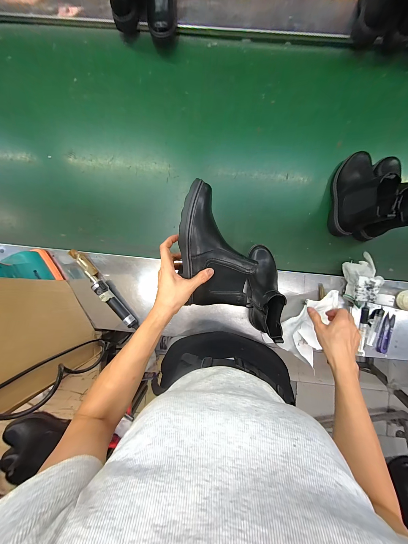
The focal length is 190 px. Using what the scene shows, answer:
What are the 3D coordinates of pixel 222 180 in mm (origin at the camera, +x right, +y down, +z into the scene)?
(62, -298, 634)

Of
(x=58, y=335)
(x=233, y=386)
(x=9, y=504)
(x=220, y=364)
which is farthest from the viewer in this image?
(x=58, y=335)

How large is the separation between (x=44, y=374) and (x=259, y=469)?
1.362 ft

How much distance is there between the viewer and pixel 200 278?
33.9 centimetres

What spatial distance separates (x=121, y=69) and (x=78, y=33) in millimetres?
211

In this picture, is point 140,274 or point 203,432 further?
point 140,274

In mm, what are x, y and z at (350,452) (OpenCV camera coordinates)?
(244, 301, 324)

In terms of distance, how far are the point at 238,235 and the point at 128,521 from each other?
1.946 ft

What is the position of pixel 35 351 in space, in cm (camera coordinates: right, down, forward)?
(-42.6, 20.1, 48.9)

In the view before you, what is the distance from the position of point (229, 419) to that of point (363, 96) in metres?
0.987

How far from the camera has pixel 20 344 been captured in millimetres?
457

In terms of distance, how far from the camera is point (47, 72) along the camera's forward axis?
2.213 ft

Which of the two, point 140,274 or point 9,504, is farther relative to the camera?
point 140,274

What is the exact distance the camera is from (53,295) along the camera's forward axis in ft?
1.762

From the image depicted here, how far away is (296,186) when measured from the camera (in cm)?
63.3

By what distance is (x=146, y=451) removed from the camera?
189mm

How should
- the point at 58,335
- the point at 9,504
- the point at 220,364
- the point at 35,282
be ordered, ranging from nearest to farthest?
the point at 9,504 < the point at 220,364 < the point at 35,282 < the point at 58,335

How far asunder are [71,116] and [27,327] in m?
0.690

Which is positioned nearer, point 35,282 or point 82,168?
point 35,282

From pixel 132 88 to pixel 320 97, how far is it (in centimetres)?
63.3

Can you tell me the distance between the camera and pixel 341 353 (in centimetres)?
37.3

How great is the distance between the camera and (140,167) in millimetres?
645

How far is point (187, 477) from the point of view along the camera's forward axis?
17.0 cm
